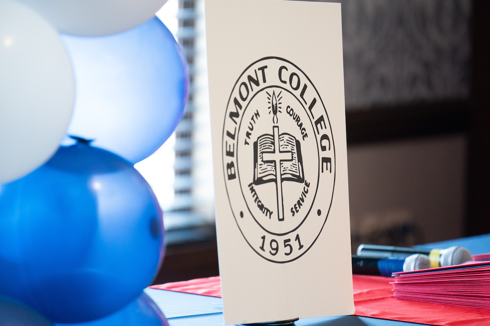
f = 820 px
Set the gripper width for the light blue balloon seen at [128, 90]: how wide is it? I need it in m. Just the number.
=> 0.20
